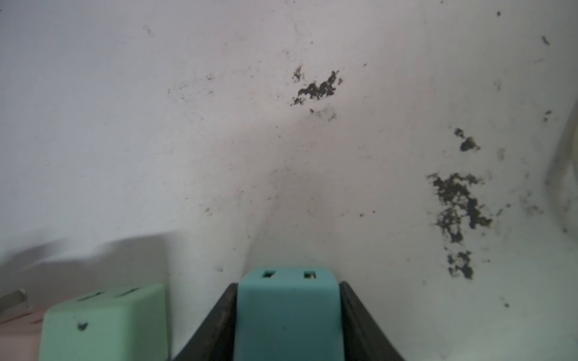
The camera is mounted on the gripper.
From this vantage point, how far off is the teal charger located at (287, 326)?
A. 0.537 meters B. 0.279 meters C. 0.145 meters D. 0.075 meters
D.
